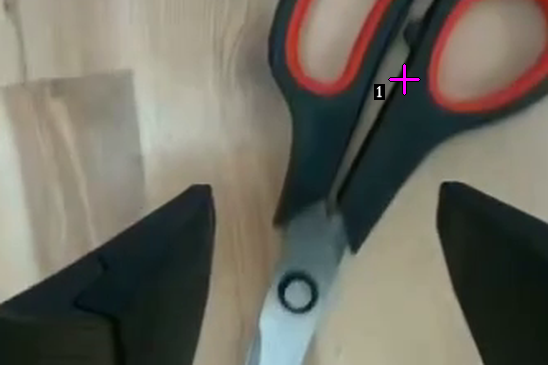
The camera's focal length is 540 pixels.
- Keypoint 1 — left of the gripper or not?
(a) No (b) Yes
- a
